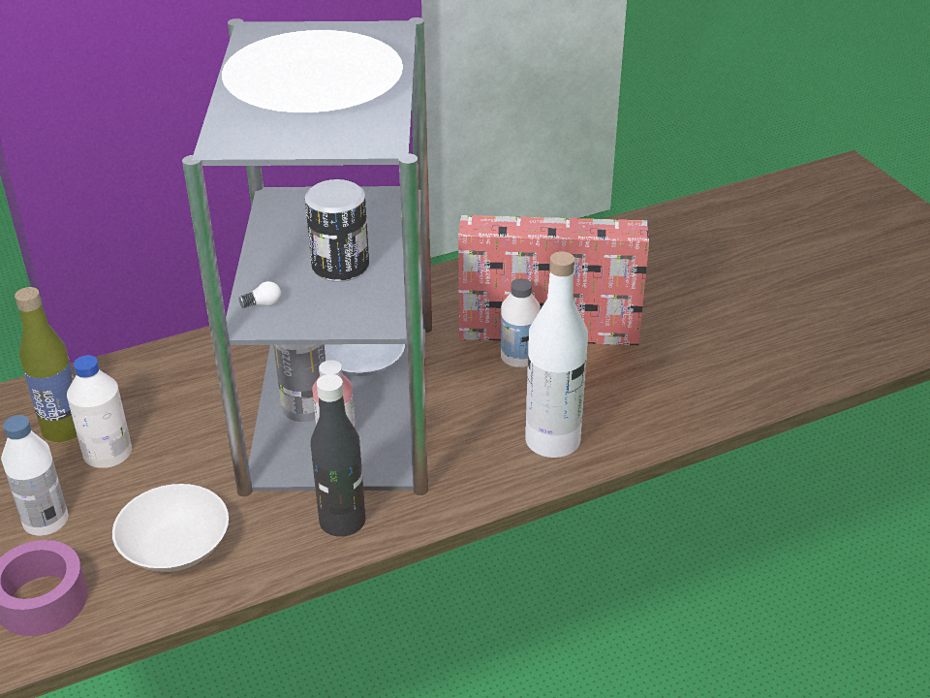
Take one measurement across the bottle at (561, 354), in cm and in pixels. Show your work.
Actual size: about 7.4 cm
Opposite edges: (528, 353), (586, 356)
Size in the image = sqrt((586 - 528)^2 + (356 - 353)^2) = 58 px
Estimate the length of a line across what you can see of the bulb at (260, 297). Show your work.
Actual size: about 5.0 cm
Opposite edges: (241, 307), (279, 288)
Size in the image = sqrt((279 - 241)^2 + (307 - 288)^2) = 42 px
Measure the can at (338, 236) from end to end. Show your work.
Actual size: about 12.8 cm
Opposite edges: (333, 179), (342, 282)
Size in the image = sqrt((342 - 333)^2 + (282 - 179)^2) = 103 px
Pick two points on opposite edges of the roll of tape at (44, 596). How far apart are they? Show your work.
Actual size: about 11.5 cm
Opposite edges: (44, 540), (44, 634)
Size in the image = 634 - 540 = 94 px
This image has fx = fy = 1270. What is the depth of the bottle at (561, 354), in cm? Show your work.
Distance from the camera = focal length * actual size / size in the image = 1270 * 7.4 / 58 = 162.0 cm
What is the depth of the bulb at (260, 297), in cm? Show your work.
Distance from the camera = focal length * actual size / size in the image = 1270 * 5.0 / 42 = 151.2 cm
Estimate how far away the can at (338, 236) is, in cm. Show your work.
Distance from the camera = focal length * actual size / size in the image = 1270 * 12.8 / 103 = 157.8 cm
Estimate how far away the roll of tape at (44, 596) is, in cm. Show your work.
Distance from the camera = focal length * actual size / size in the image = 1270 * 11.5 / 94 = 155.4 cm
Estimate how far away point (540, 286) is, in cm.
185.3
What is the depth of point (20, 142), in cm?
246.4
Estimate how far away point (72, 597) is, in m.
1.496
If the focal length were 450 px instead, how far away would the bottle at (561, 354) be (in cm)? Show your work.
Distance from the camera = focal length * actual size / size in the image = 450 * 7.4 / 58 = 57.4 cm
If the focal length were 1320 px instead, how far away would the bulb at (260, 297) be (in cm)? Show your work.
Distance from the camera = focal length * actual size / size in the image = 1320 * 5.0 / 42 = 157.1 cm
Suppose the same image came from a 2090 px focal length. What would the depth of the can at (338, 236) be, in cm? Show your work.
Distance from the camera = focal length * actual size / size in the image = 2090 * 12.8 / 103 = 259.7 cm
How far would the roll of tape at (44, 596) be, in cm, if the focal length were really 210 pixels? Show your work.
Distance from the camera = focal length * actual size / size in the image = 210 * 11.5 / 94 = 25.7 cm
